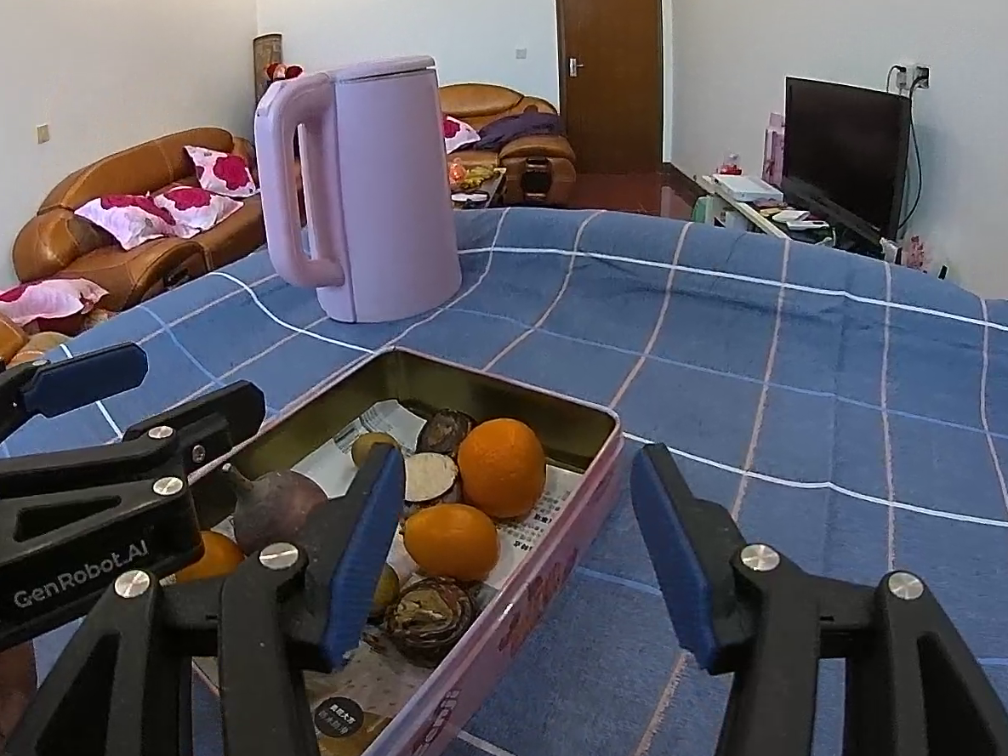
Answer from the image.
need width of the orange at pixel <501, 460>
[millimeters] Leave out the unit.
38
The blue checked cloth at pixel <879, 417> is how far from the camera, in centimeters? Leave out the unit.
27.3
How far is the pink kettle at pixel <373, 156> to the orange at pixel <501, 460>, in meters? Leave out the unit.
0.260
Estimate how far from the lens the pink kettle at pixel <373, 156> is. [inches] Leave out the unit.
14.7
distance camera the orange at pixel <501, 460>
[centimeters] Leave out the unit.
22.1
